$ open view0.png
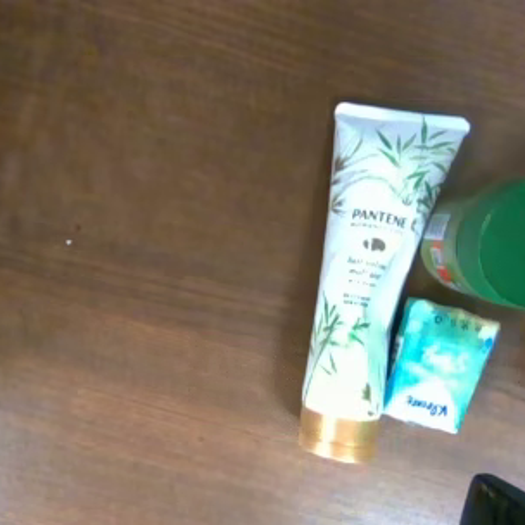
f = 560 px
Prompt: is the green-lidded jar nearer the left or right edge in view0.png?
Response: right

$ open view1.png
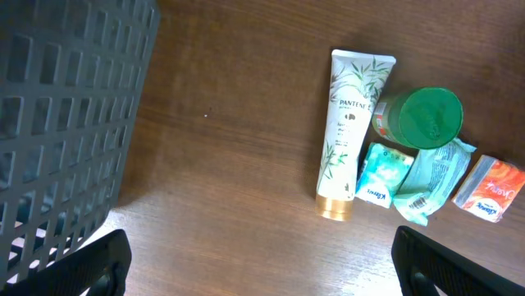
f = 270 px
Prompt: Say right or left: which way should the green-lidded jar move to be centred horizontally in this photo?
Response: left

